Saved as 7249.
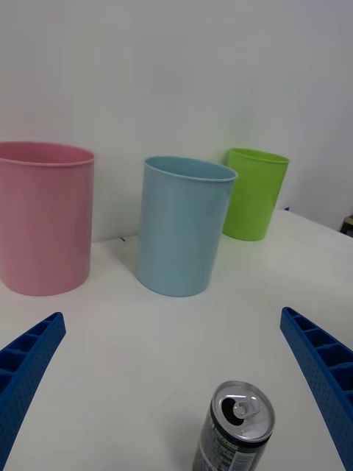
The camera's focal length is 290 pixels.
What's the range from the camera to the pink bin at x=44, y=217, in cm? 43.1 centimetres
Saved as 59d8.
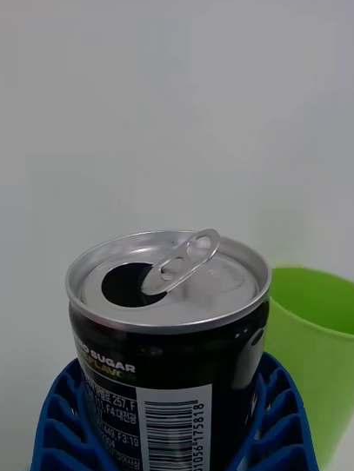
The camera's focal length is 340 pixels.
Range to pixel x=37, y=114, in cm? 22.2 centimetres
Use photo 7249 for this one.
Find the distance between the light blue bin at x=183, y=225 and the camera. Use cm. 46.9 centimetres
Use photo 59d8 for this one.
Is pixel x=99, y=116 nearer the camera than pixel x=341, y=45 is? Yes
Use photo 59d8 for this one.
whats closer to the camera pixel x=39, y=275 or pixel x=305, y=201 Pixel x=39, y=275
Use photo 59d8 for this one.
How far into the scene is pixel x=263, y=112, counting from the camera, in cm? 34.5 centimetres
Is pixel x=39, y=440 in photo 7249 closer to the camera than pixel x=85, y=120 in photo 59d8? No
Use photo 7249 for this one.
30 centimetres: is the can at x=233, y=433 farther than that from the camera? No
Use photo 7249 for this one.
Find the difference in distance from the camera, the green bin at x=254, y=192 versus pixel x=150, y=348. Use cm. 32.9 centimetres
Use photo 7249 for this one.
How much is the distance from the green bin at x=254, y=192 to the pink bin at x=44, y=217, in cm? 51.5 centimetres
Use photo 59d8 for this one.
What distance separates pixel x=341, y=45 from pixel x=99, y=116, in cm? 29.8 centimetres
